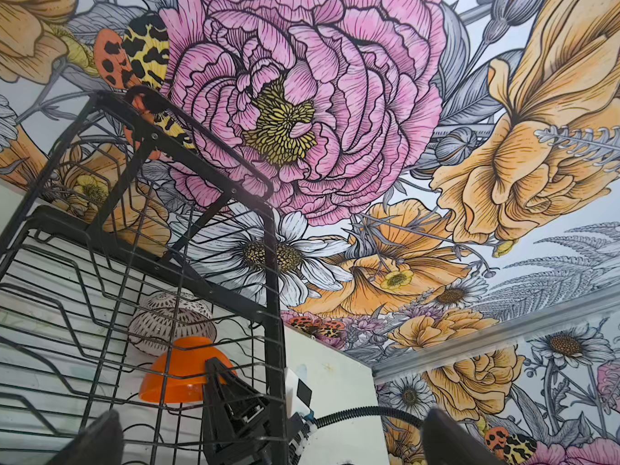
- gripper lateral delta to the dish rack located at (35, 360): Left: 0.267 m.
